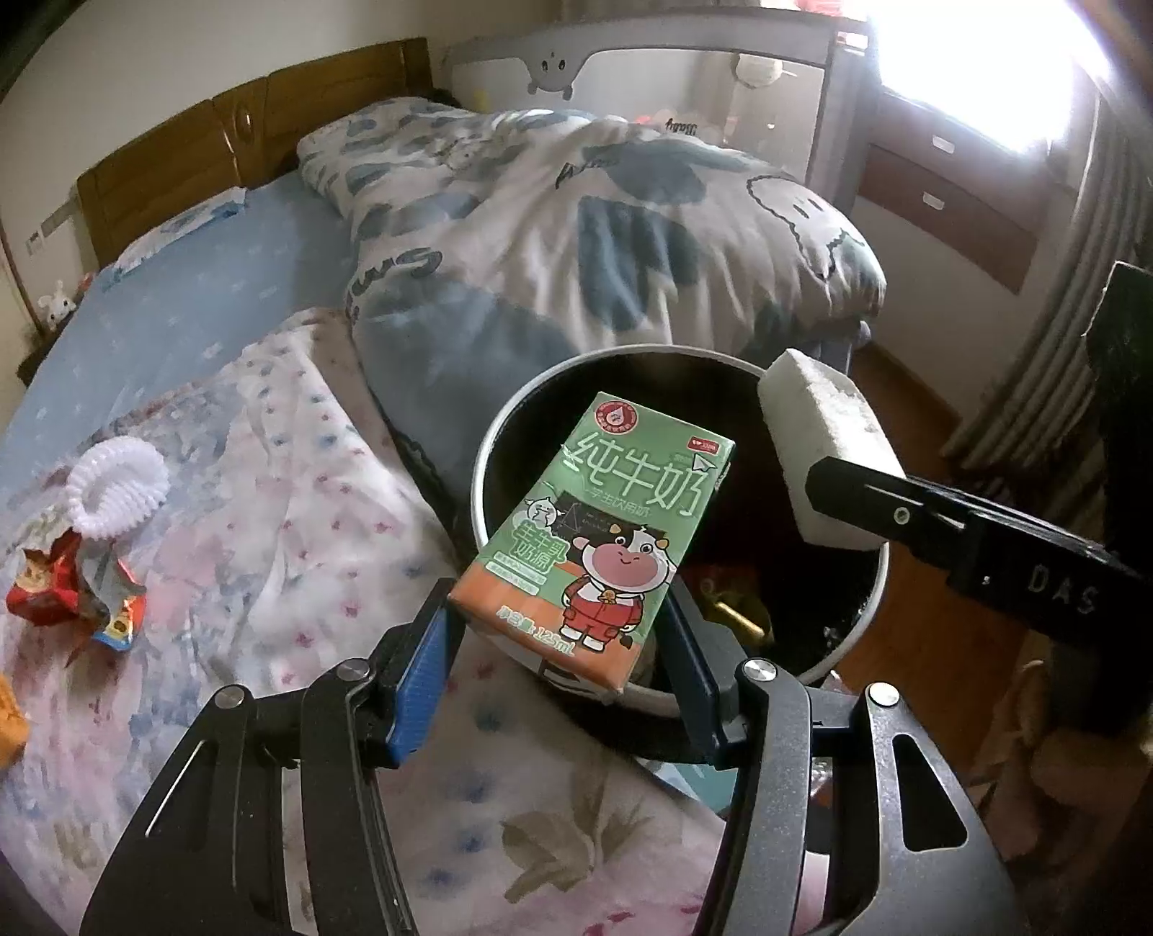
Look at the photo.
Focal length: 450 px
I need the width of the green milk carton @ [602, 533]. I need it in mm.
~43 millimetres
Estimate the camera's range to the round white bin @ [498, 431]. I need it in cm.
~20.8 centimetres
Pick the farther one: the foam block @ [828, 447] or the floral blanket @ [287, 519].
the floral blanket
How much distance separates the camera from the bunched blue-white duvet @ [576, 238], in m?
~0.325 metres
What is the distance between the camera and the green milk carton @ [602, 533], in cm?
~11.0 centimetres
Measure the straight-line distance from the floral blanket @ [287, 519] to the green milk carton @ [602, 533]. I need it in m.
~0.175 metres
